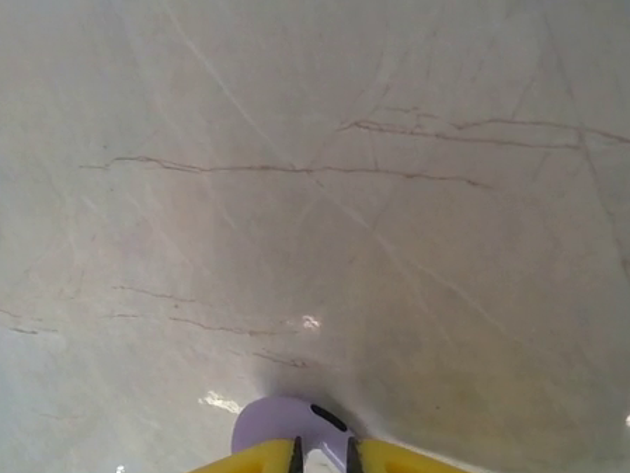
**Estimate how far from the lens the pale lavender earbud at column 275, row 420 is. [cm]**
Depth: 10.4 cm.

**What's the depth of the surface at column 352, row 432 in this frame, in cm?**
10.0 cm or so.

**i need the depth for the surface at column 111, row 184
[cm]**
It's roughly 10.2 cm from the lens.

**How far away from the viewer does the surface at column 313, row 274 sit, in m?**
The camera is 0.091 m from the surface at column 313, row 274.

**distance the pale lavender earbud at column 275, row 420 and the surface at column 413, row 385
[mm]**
Somewhere around 29 mm.

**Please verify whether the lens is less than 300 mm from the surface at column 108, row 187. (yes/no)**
yes

